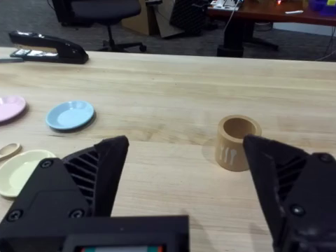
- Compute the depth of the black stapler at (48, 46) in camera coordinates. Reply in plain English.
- Roughly 24.1 inches from the viewpoint.
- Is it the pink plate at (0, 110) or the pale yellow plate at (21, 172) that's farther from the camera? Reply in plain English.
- My answer is the pink plate.
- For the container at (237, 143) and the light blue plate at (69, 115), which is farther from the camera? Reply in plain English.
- The light blue plate, by depth.
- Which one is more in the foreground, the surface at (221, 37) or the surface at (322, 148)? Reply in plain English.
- The surface at (322, 148) sits closer.
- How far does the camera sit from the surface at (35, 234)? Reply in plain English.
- 4.1 inches.
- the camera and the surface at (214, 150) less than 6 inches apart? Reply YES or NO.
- NO
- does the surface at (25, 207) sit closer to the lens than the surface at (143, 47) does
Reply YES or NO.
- YES
